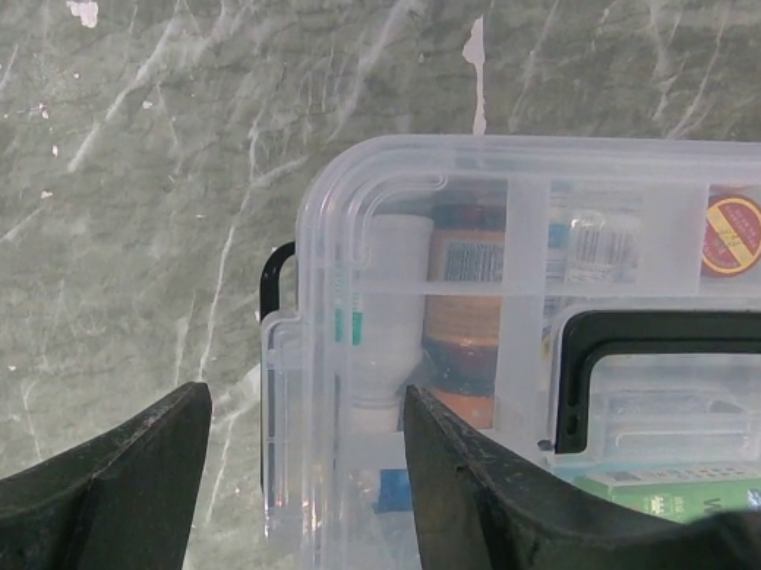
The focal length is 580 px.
In this picture, the black handle at pixel 594,333 is left of the gripper or right?
=> right
Compute the depth of the black handle at pixel 594,333 in camera coordinates. Answer in centimeters. Number only.
=> 15
